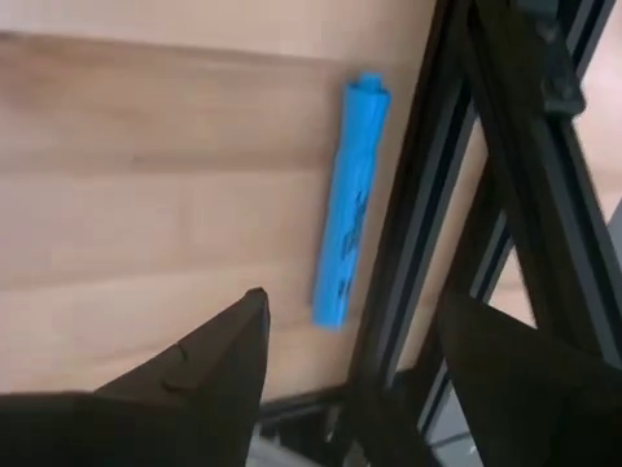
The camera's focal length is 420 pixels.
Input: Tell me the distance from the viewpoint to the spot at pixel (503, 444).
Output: About 3.0 in from the camera.
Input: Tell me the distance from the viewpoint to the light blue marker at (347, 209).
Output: About 7.3 in from the camera.
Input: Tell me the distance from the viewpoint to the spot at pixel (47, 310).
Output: About 6.7 in from the camera.
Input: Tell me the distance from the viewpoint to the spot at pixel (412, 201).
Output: About 7.6 in from the camera.
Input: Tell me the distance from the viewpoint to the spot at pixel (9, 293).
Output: About 6.4 in from the camera.
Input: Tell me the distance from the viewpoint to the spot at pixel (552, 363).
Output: About 2.6 in from the camera.
